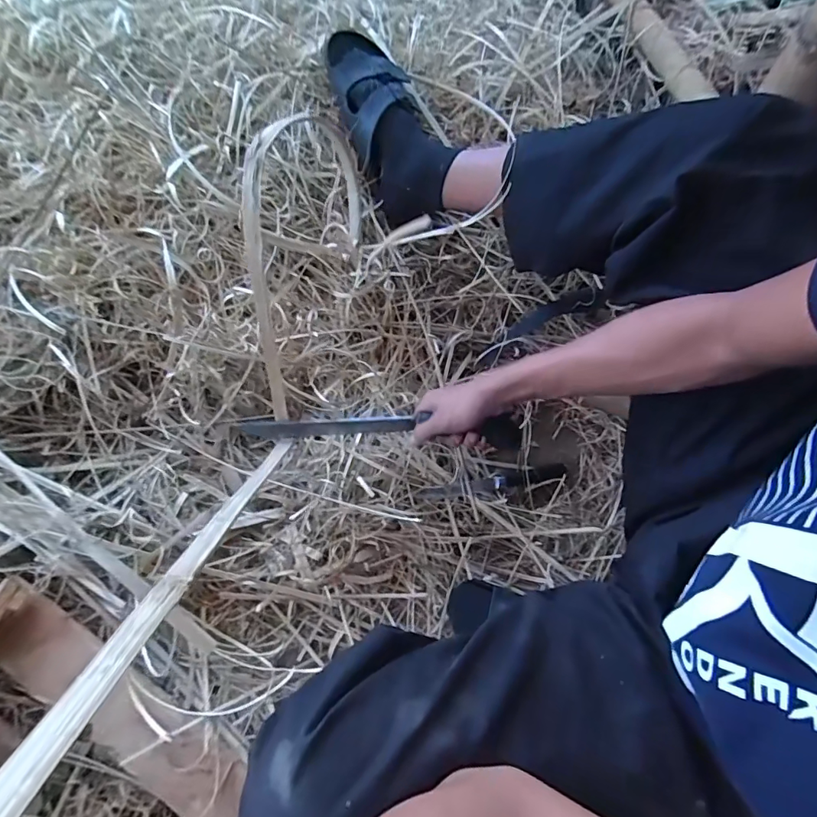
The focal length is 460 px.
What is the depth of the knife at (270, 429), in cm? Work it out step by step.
Opposite edges: (237, 425), (521, 433)
True size across the line of sight ≈ 37.3 cm
Size in the image = sqrt((521 - 237)^2 + (433 - 425)^2) = 284 px
Distance = focal length * true size / size in the image = 460 * 37.3 / 284 = 60.4 cm
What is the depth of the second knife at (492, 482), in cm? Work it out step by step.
Opposite edges: (420, 499), (565, 465)
True size across the line of sight ≈ 20.9 cm
Size in the image = sqrt((565 - 420)^2 + (499 - 465)^2) = 149 px
Distance = focal length * true size / size in the image = 460 * 20.9 / 149 = 64.5 cm
